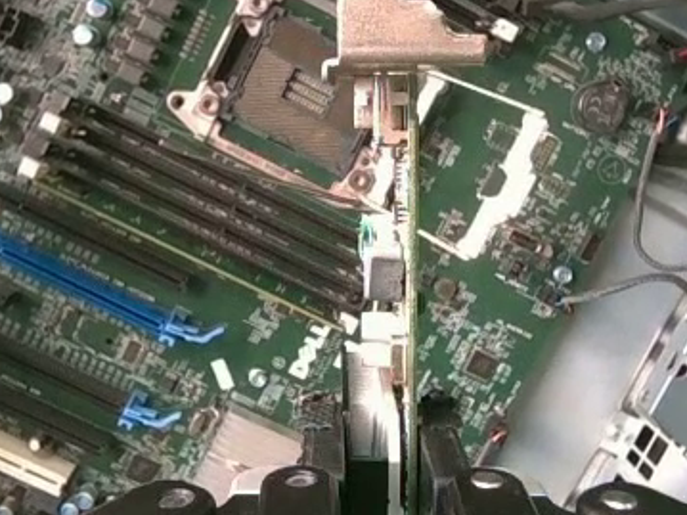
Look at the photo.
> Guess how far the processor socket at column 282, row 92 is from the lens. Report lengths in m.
around 0.312m
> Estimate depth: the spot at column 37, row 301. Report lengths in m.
around 0.326m
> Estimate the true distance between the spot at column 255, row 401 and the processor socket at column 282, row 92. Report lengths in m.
around 0.135m
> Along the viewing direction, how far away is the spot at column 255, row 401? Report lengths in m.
around 0.337m
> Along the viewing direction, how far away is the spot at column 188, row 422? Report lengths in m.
around 0.338m
